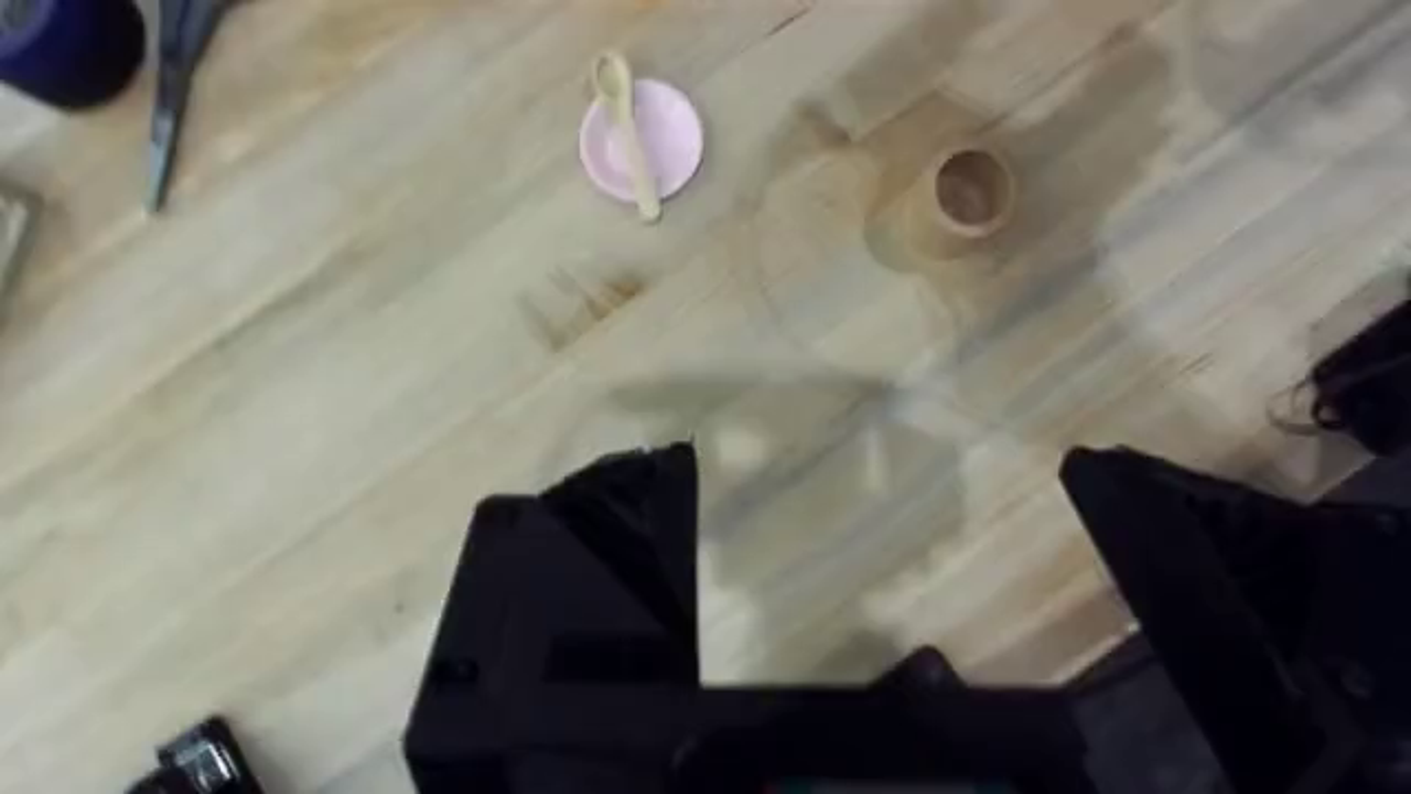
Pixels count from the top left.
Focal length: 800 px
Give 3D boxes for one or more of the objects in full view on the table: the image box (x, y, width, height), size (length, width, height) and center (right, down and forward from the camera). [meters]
wooden cup: [904, 143, 112, 115], [0.067, 0.055, 0.060], [0.151, -0.117, 0.494] m

